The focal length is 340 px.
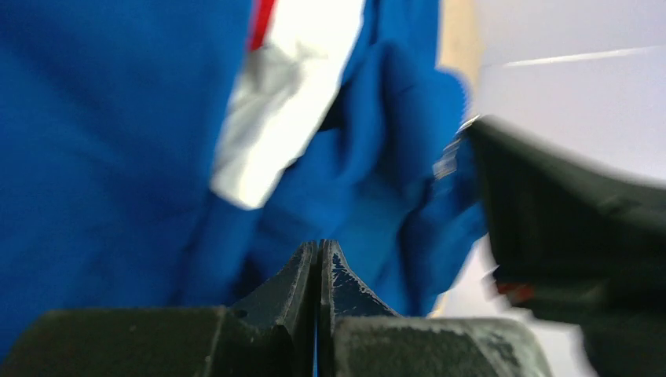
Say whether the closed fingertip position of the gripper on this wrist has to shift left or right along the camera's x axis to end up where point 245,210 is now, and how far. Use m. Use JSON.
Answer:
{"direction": "left", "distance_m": 0.022}

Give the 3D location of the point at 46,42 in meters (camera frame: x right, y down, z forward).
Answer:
(-0.072, -0.037, 0.083)

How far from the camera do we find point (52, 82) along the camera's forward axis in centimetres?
8.8

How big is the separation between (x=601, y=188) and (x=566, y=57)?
31.20 inches

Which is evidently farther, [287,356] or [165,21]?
[165,21]

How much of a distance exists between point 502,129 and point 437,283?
0.459 feet

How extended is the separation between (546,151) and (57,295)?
201mm

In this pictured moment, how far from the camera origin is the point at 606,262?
0.459 feet

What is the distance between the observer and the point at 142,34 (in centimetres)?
8.8

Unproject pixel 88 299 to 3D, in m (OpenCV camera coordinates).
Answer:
(-0.075, 0.032, 0.100)

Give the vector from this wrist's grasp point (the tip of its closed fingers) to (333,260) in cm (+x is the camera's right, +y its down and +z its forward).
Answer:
(0.6, -0.2, -3.4)

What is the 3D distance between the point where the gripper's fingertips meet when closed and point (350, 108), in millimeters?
65

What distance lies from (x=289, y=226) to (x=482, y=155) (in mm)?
110

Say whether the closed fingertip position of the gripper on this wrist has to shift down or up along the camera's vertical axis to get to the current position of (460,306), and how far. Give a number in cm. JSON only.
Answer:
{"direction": "down", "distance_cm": 19.8}

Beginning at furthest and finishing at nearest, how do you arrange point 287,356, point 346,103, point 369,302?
point 346,103
point 369,302
point 287,356

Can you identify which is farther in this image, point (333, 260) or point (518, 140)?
point (518, 140)

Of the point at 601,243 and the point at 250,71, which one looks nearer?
the point at 250,71

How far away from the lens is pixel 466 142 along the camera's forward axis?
0.186m

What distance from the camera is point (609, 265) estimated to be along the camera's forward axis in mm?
139

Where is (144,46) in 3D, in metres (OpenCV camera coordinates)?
(-0.052, -0.039, 0.089)

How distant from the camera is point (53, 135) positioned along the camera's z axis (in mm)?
92

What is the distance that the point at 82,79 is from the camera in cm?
8.9

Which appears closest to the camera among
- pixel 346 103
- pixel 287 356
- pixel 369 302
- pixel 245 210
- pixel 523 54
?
pixel 287 356

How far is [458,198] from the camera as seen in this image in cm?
22.0

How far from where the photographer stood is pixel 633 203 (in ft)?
0.456

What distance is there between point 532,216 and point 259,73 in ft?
0.477
